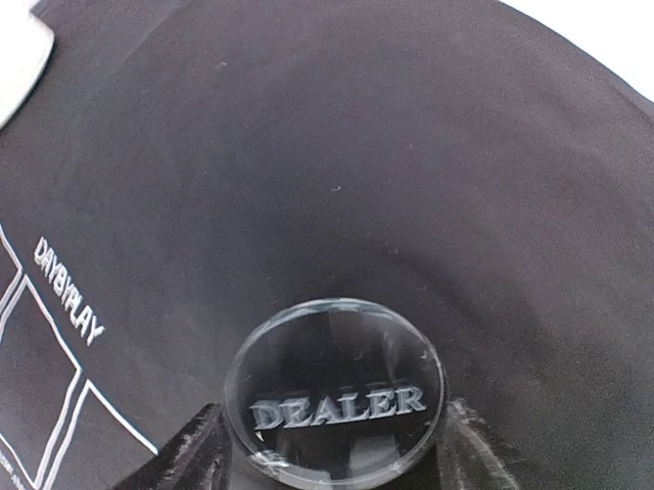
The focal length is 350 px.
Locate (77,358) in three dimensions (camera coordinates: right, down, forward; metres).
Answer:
(-0.109, 0.050, 0.117)

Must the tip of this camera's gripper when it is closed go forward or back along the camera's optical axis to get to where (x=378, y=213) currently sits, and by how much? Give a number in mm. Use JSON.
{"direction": "forward", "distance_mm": 17}

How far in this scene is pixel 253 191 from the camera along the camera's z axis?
0.393ft

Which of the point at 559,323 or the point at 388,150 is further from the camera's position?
the point at 388,150

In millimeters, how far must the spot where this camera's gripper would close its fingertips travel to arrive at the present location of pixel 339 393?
9

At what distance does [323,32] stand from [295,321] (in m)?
0.12

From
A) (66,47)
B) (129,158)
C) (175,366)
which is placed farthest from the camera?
(66,47)

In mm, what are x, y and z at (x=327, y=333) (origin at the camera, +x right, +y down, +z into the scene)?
(0, 27, 100)

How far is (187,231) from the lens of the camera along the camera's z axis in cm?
12.1

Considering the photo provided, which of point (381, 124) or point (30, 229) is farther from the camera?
point (30, 229)

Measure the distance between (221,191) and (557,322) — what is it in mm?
124

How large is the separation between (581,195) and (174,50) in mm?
194

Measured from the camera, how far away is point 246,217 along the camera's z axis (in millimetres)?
118

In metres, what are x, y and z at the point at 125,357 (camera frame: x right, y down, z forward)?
(-0.079, 0.044, 0.114)

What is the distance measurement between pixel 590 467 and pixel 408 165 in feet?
0.41

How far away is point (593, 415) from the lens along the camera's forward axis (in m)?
0.08

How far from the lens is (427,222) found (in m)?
0.11

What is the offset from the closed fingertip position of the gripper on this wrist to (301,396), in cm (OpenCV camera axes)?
(-0.9, -0.7, 0.2)

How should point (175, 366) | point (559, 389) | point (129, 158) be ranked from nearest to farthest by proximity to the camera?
point (559, 389) < point (175, 366) < point (129, 158)

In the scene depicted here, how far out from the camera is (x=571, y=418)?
8.4cm

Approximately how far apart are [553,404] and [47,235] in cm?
22.6

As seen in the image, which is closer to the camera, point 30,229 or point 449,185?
point 449,185

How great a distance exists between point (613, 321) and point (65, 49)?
1.148ft

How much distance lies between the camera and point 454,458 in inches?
3.43

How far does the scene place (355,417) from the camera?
0.09 metres

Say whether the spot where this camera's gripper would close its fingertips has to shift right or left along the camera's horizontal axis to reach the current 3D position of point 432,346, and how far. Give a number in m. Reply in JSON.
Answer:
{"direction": "right", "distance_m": 0.029}

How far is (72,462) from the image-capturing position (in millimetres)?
107
